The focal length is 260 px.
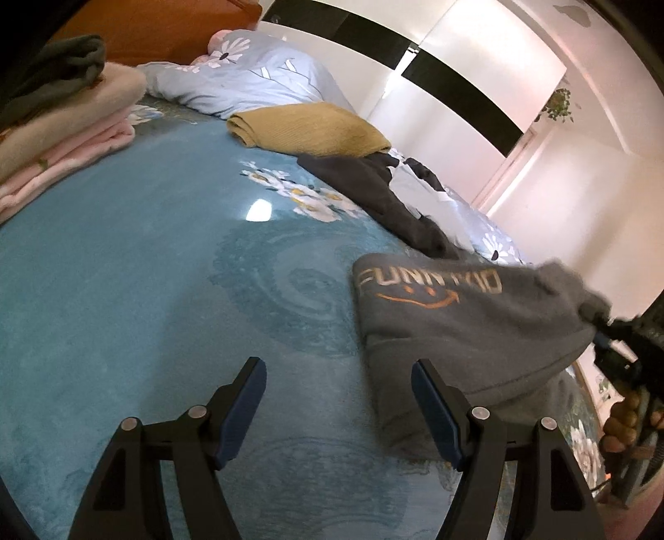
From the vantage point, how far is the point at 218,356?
141 mm

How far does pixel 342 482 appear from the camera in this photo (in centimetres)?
11.9

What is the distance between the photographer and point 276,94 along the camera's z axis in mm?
629

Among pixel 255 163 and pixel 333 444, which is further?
pixel 255 163

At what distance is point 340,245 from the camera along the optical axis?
0.310m

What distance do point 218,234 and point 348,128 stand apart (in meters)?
0.424

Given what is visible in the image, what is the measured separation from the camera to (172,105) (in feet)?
1.431

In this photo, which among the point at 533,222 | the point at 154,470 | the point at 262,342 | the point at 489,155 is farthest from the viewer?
the point at 533,222

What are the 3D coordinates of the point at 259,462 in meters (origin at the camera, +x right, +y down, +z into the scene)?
(-0.040, 0.090, 0.109)

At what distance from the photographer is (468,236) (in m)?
0.664

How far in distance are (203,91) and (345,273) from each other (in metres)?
0.648

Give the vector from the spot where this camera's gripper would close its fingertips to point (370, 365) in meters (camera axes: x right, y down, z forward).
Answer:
(0.027, 0.020, 0.056)

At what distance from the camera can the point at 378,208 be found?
42.3 cm

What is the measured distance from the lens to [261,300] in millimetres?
188

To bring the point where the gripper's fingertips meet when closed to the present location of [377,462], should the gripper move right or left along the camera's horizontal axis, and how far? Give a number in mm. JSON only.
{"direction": "right", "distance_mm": 27}

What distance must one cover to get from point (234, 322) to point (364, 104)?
1.765 meters

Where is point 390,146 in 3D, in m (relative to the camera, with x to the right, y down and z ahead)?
(0.131, -0.350, 0.532)

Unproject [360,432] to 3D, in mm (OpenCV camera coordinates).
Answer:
(16, 91, 149)

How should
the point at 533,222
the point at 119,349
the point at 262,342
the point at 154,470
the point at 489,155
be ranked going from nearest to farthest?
1. the point at 154,470
2. the point at 119,349
3. the point at 262,342
4. the point at 489,155
5. the point at 533,222

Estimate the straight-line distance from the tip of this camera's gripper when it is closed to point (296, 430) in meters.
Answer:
0.050

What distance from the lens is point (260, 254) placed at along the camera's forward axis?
226 mm

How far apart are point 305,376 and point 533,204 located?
320.4cm

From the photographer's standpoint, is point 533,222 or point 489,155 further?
point 533,222

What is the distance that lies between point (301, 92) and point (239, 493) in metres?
1.002

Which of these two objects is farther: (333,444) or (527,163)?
(527,163)

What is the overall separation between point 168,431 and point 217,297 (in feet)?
0.394

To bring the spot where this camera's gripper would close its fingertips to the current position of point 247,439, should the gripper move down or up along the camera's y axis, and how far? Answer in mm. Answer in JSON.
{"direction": "down", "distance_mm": 44}
